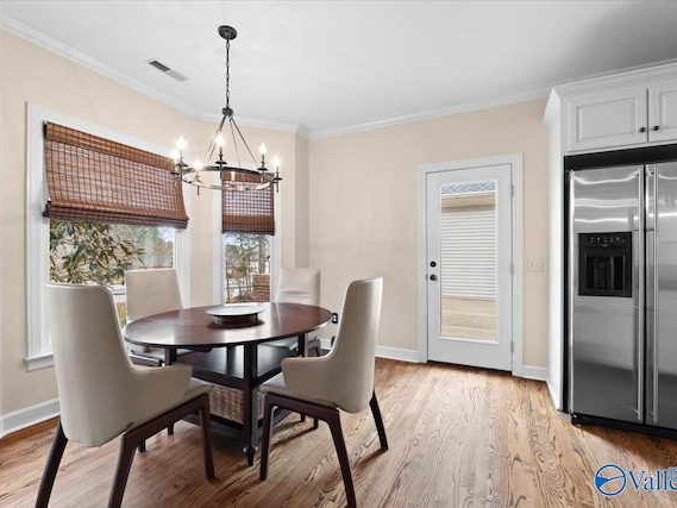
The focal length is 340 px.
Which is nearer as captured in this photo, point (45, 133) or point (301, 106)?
point (45, 133)

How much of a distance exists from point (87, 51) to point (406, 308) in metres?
3.53

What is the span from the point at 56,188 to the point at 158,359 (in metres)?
1.43

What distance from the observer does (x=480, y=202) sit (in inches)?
134

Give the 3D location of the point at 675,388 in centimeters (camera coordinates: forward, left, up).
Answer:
(213, -208, -83)

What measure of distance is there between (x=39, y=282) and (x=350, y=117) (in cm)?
310

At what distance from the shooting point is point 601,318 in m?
2.30

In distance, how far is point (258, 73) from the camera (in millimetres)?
2827

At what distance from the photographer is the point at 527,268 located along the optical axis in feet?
10.4

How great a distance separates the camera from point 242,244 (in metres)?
3.88

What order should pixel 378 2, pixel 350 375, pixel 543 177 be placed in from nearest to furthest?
pixel 350 375
pixel 378 2
pixel 543 177

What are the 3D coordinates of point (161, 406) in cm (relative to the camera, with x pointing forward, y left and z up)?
(152, 79, -68)

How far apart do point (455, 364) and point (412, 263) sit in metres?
1.12

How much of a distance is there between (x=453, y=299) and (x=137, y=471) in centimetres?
289

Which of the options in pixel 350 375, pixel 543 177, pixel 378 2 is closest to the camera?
pixel 350 375

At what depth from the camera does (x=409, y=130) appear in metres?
3.69

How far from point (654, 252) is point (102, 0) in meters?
3.69

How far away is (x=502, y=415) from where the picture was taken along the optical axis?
2.48m

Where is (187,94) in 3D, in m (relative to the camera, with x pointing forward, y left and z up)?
(3.21, 1.42, 1.49)

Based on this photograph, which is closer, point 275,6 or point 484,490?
point 484,490

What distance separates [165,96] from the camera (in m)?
3.22

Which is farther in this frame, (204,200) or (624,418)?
(204,200)

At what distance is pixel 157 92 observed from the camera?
314 cm
